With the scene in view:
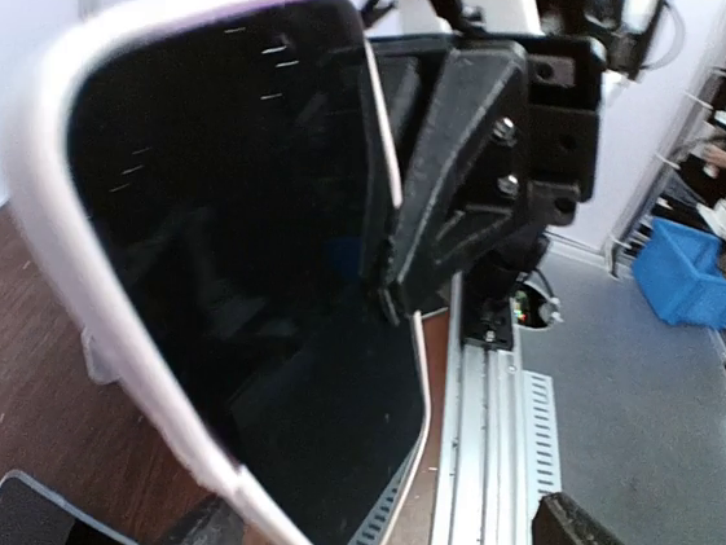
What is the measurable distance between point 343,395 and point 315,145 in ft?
0.176

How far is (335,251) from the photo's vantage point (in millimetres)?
87

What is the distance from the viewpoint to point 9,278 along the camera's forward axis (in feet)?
1.416

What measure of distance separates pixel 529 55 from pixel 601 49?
24 millimetres

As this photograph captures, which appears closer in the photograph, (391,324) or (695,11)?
(391,324)

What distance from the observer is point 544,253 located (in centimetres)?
46.4

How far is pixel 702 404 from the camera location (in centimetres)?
47.1

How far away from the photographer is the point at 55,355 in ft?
1.221

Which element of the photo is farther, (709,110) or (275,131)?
(709,110)

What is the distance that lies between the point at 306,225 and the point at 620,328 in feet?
2.068

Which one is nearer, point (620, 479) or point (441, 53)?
point (441, 53)

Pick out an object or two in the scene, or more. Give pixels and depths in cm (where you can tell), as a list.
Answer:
- case [104,364]
- metal rail [476,462]: 37.5 cm

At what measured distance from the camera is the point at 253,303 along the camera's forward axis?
0.067 m

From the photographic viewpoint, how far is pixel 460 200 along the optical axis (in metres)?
0.143

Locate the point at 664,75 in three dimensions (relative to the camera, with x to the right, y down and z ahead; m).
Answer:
(0.444, -0.302, 0.498)

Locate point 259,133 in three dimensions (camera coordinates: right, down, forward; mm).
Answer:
(-16, -21, 64)

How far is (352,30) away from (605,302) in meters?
0.657

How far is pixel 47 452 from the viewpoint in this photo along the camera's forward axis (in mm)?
297
